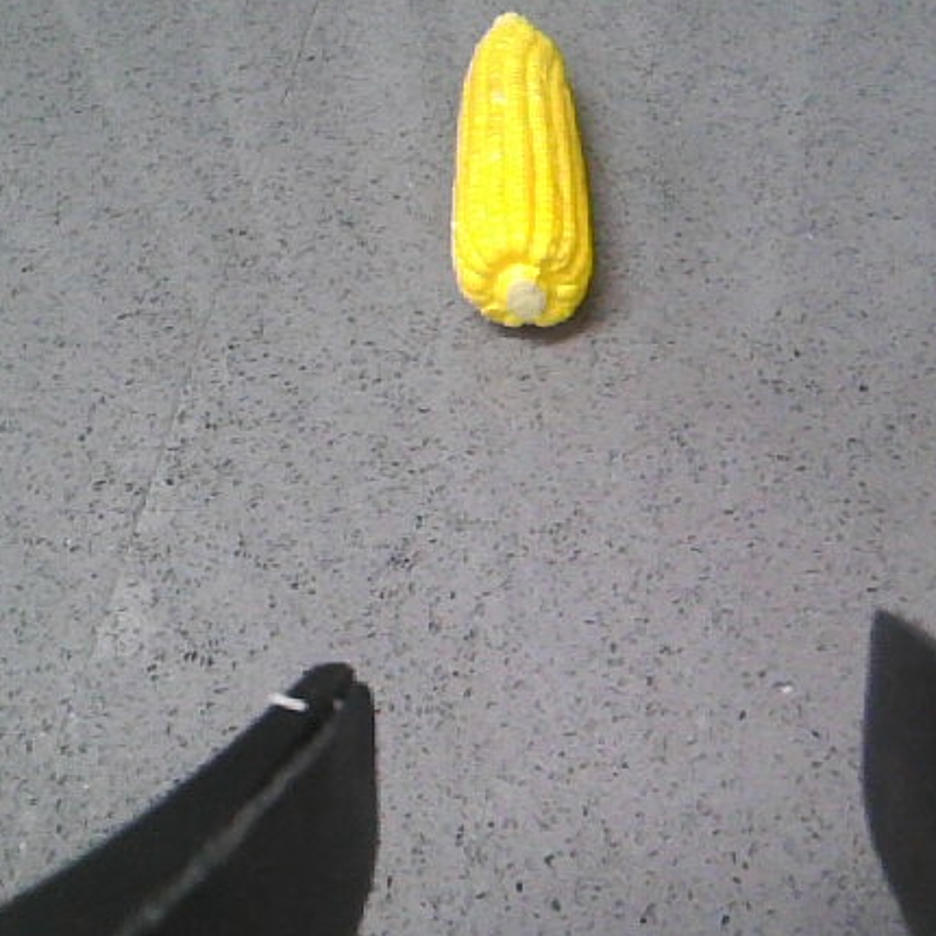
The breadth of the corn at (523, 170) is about 5.0 centimeters.
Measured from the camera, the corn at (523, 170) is 37.8 centimeters away.
